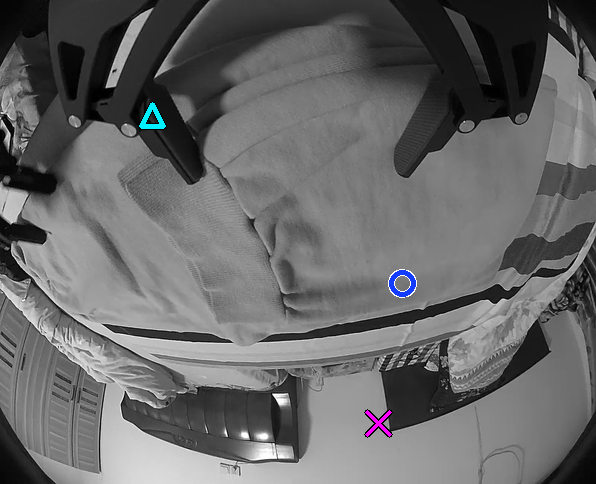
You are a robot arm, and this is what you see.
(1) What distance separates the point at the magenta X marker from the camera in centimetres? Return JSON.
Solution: {"result_cm": 108.8}
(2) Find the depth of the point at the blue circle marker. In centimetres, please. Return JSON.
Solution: {"result_cm": 16.7}
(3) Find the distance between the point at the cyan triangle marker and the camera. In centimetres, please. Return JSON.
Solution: {"result_cm": 6.1}
